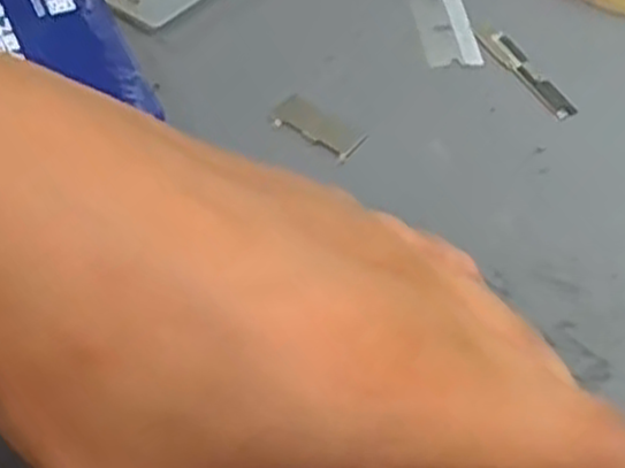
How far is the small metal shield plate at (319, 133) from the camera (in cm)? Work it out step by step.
Opposite edges: (276, 105), (356, 150)
Real size ≈ 2.8 cm
Apparent size = sqrt((356 - 276)^2 + (150 - 105)^2) = 92 px
Focal length ≈ 900 px
Distance from the camera = focal length * real size / apparent size = 900 * 2.8 / 92 = 27.4 cm
